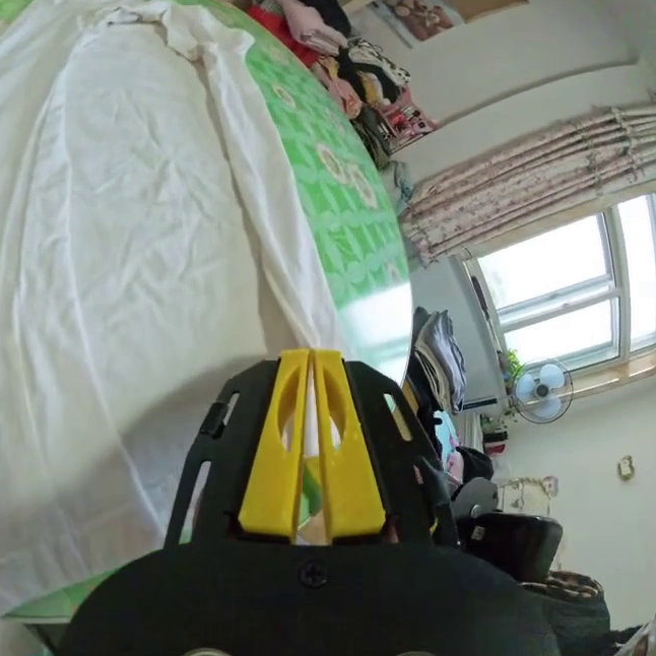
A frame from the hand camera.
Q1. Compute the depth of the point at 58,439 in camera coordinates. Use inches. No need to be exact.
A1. 3

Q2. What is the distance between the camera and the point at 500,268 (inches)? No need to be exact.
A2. 94

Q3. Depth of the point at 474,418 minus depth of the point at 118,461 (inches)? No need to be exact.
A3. 97

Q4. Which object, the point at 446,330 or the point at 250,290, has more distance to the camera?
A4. point at 446,330

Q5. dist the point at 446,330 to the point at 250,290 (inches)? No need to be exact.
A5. 51

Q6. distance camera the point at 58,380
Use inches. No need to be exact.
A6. 4

